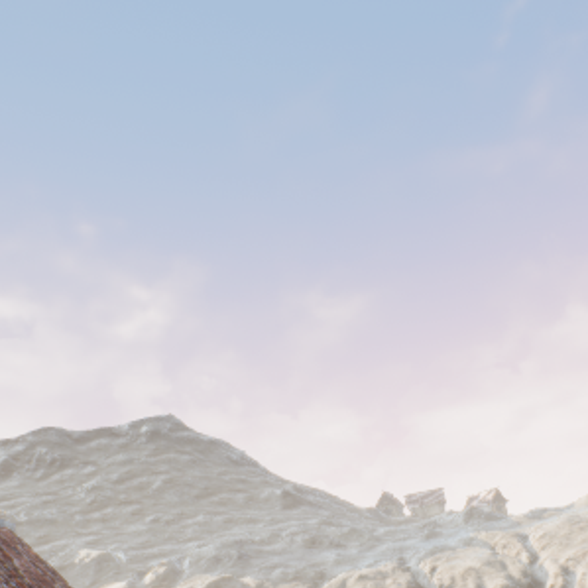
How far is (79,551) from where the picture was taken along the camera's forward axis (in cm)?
6602

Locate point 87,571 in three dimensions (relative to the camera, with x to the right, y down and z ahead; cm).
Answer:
(-2094, 2863, 6108)

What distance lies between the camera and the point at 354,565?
5565 centimetres

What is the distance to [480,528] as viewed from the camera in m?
66.0

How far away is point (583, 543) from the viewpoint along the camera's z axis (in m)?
44.7

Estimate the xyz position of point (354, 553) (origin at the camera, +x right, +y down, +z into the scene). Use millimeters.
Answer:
(6473, 27840, 62004)

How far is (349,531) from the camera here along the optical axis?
72.5m

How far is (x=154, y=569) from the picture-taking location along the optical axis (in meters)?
59.3

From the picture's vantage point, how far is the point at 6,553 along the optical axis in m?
11.4

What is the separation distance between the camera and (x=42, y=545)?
7145cm

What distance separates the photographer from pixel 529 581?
4096cm
